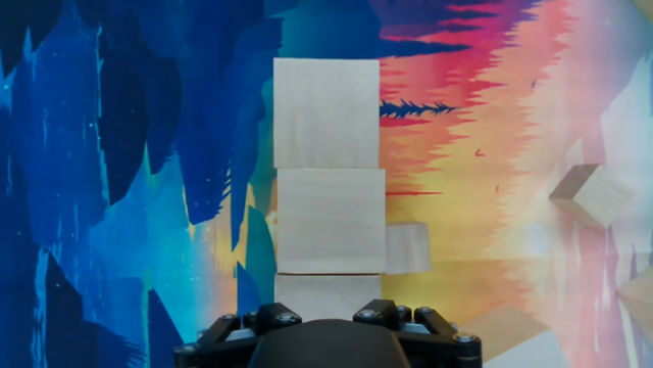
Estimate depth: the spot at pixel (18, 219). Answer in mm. Approximately 302 mm.
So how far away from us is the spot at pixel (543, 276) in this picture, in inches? The spot at pixel (543, 276) sits about 12.7 in away.
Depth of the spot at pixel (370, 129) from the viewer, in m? Somewhere near 0.256 m.
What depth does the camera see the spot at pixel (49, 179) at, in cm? Around 30.3 cm.
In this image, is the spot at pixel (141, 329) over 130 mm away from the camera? Yes
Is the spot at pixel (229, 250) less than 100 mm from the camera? No
